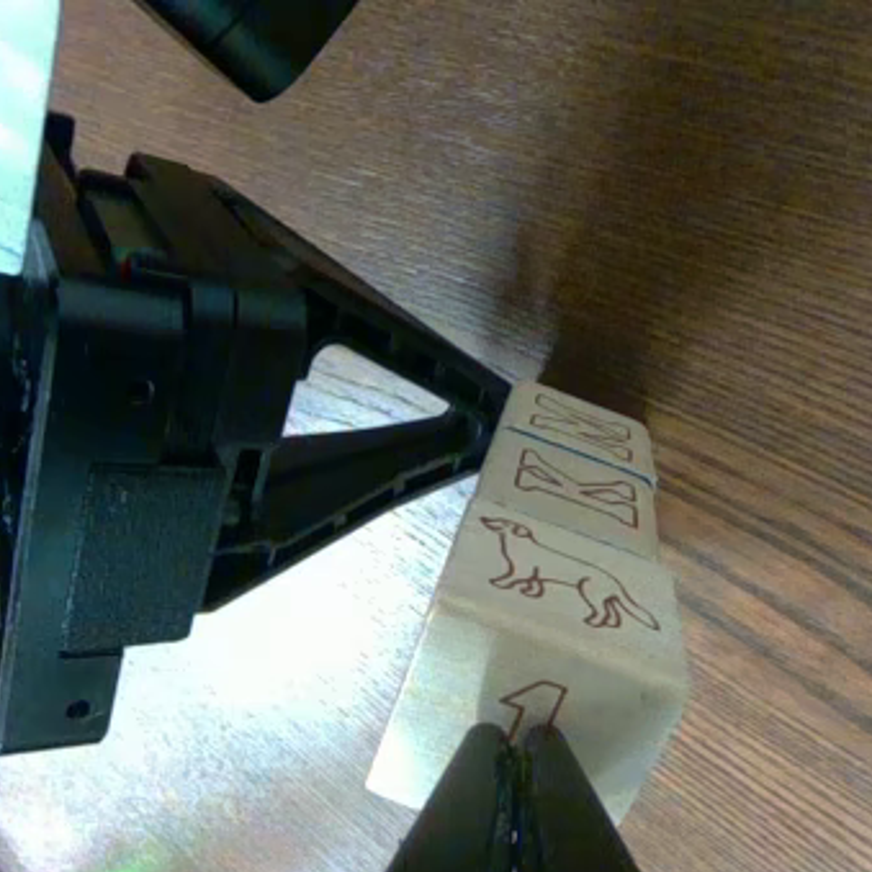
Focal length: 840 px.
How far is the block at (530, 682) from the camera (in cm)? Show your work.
Actual size ~ 2.9 cm
Edges: (420, 643), (666, 732)
Size in pixels = sqrt((666 - 420)**2 + (732 - 643)**2) = 262 px
Depth = focal length * actual size / size in pixels = 840 * 2.9 / 262 = 9.3 cm
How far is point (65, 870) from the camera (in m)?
0.35
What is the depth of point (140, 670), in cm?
30.0
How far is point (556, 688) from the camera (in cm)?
9.3
